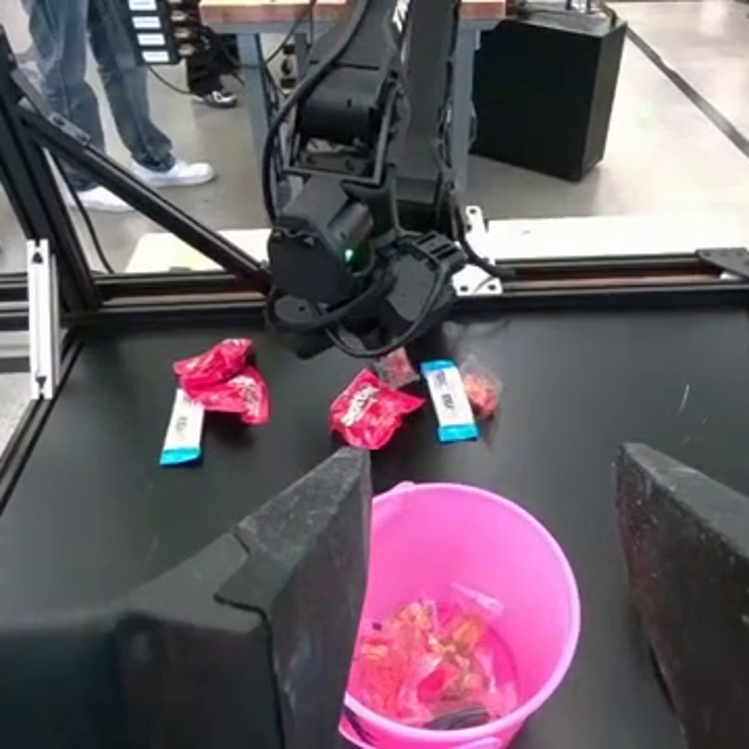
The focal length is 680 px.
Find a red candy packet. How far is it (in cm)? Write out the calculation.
Pixel: (371, 406)
Endpoints: (345, 438), (391, 387)
Span in pixels = √((391 − 345)² + (438 − 387)²) = 69 px
Physical span ≈ 6.4 cm
Distance from the camera = focal length × physical span ÷ span in pixels = 680 × 6.4 ÷ 69 = 63.1 cm
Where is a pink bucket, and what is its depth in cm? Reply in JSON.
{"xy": [454, 533], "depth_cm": 42.0}
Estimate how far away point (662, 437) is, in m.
0.591
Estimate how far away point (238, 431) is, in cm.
59.8
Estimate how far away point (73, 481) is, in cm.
55.6
